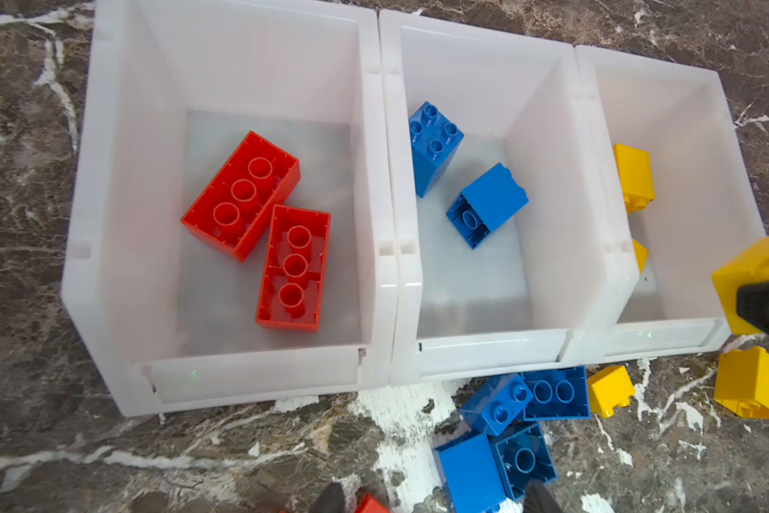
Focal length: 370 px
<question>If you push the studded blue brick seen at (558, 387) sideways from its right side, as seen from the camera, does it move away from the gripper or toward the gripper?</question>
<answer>toward the gripper</answer>
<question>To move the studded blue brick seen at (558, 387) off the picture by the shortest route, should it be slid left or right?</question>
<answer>right</answer>
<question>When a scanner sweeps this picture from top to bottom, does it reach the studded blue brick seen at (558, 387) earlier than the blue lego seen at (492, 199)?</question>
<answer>no</answer>
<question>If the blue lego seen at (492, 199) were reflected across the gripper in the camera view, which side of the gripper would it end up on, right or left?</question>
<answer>left</answer>
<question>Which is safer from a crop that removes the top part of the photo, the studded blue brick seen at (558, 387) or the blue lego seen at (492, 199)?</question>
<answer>the studded blue brick</answer>
